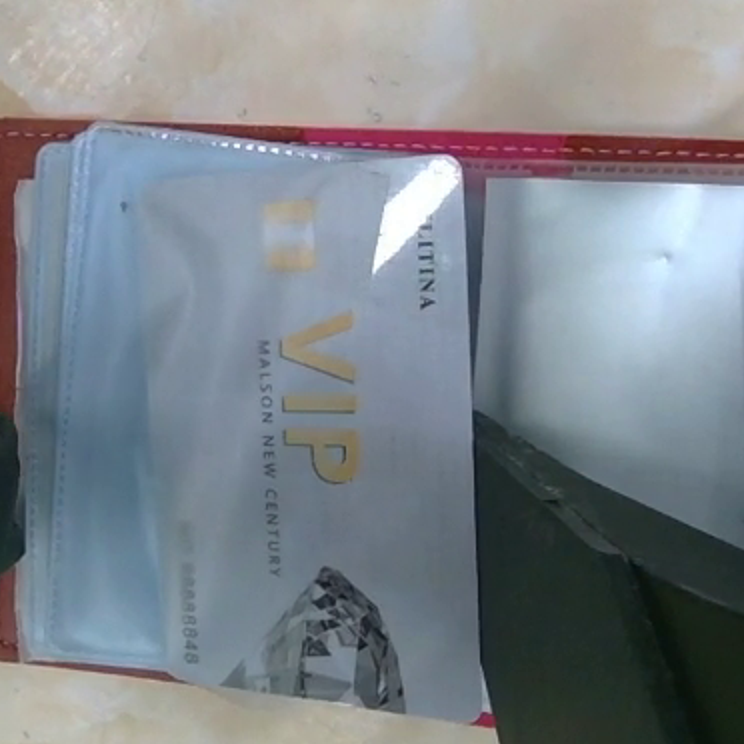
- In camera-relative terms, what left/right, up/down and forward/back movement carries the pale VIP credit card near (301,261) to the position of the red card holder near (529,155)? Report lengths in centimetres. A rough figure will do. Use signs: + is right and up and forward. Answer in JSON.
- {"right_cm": 4, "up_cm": 2, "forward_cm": 1}
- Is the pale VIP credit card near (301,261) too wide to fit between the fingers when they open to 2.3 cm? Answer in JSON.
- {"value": true}
